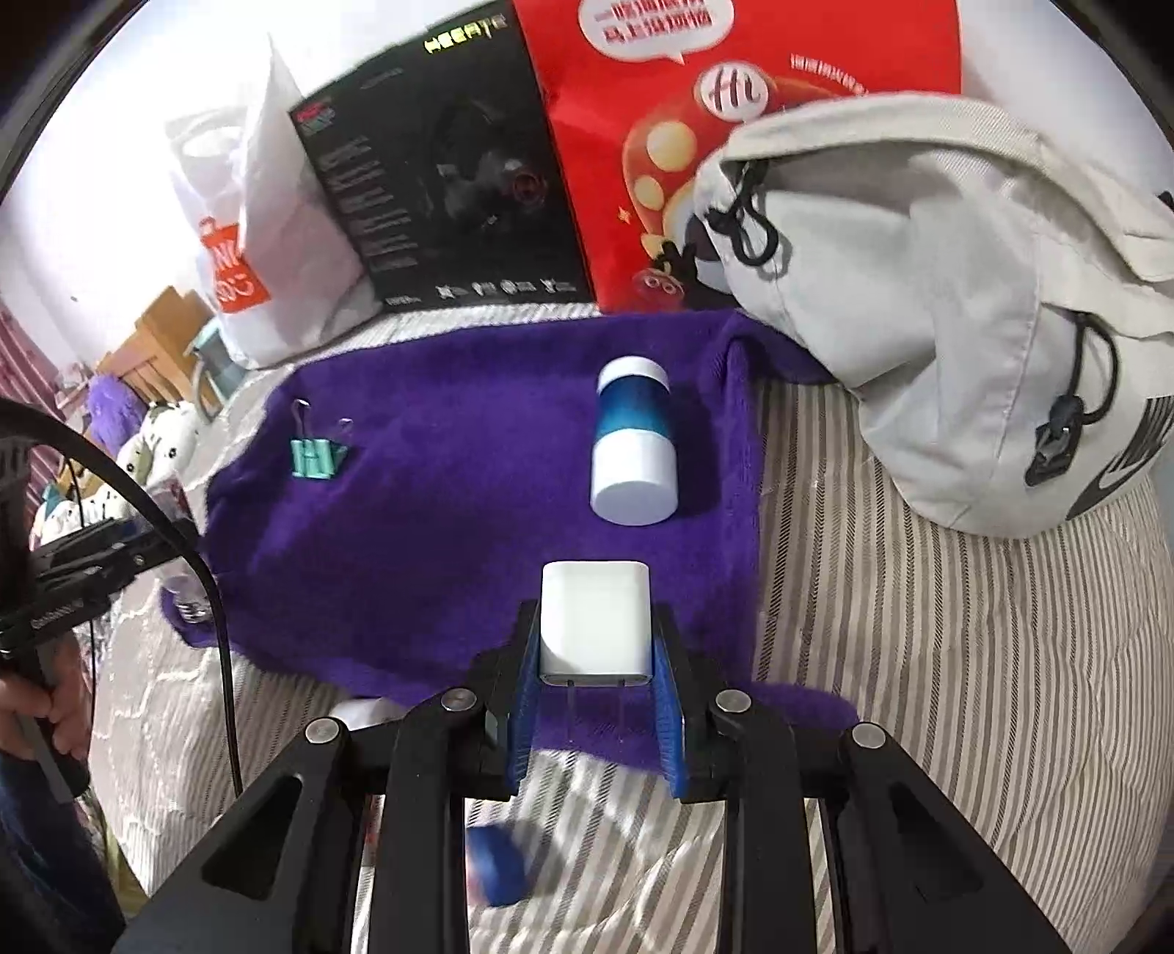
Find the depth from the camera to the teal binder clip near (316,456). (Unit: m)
Approximately 0.257 m

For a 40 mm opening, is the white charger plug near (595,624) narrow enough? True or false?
True

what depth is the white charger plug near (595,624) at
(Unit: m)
Approximately 0.103 m

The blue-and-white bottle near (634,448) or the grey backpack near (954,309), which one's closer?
The grey backpack

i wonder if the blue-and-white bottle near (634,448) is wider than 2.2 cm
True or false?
True

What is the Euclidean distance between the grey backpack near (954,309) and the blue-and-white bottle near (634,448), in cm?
Approximately 13.4 cm

